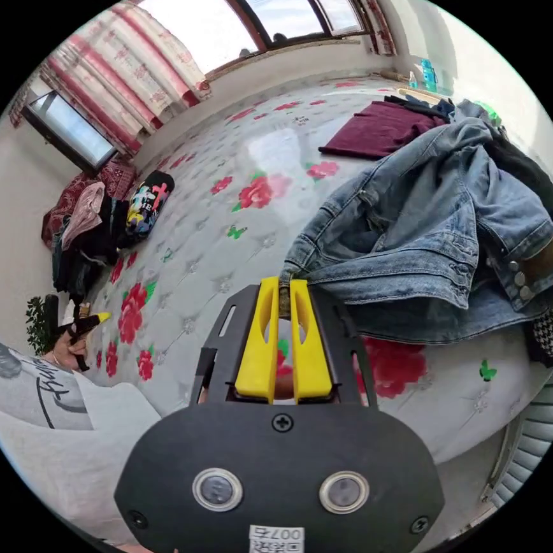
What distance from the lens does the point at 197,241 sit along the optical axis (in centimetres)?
48.7

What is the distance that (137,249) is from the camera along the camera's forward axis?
0.67m

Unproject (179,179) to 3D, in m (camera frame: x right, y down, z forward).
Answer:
(-0.527, -0.530, 0.814)

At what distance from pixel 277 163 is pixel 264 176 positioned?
0.231 ft

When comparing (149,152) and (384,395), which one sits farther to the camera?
(149,152)

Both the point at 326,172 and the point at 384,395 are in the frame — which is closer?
the point at 384,395

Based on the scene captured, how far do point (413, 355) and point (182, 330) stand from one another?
0.46m

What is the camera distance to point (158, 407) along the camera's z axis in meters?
0.31

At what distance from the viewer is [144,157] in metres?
1.45

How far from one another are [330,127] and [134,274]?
96.4cm

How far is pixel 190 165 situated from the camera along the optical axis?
2.789 ft

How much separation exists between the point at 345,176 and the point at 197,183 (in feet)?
2.00

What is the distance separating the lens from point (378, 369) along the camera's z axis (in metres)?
0.22

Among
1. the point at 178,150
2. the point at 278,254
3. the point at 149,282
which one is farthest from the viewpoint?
the point at 178,150

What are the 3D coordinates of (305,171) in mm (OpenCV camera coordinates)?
(81, -294, 451)

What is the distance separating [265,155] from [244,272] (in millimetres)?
475

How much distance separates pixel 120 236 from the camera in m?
0.67

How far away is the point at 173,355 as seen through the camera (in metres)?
0.35

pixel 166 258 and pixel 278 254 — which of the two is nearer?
pixel 278 254

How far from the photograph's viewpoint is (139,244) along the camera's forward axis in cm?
68.5

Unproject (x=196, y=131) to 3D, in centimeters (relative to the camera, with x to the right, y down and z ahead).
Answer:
(-76.5, -140.3, 129.8)

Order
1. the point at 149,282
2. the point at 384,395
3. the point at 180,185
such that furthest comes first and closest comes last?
the point at 180,185 > the point at 149,282 > the point at 384,395

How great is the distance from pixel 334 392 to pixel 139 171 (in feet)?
8.62
